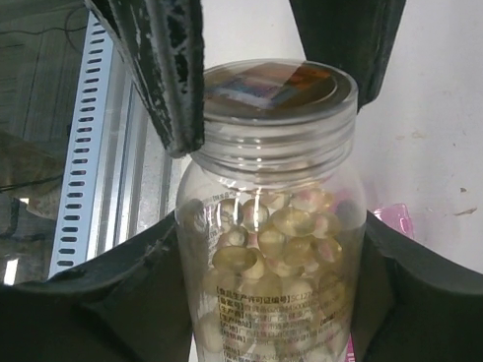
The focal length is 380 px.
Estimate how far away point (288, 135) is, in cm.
7.5
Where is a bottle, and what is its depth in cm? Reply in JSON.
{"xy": [271, 200], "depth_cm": 8.4}
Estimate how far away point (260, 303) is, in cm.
9.0
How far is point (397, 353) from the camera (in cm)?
7.7
